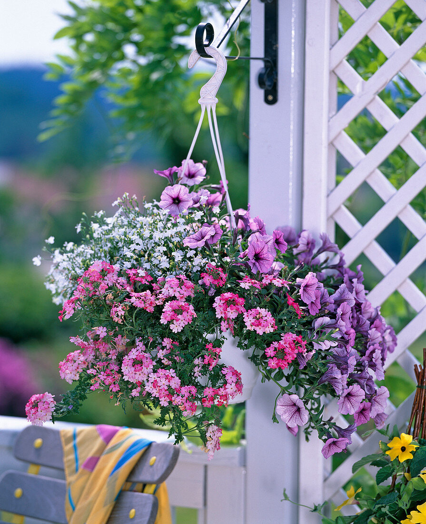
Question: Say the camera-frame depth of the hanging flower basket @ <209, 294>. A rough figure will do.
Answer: About 1184 millimetres

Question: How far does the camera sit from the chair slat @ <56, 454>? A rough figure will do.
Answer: About 1653 millimetres

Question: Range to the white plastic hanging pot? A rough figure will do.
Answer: About 1241 millimetres

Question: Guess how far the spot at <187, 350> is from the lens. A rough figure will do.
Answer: About 1157 millimetres

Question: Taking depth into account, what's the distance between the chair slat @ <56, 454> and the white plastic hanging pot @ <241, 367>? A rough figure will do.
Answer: About 621 millimetres

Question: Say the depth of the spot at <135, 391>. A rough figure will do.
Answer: About 1139 millimetres

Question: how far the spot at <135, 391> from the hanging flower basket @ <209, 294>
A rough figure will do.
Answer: About 189 millimetres

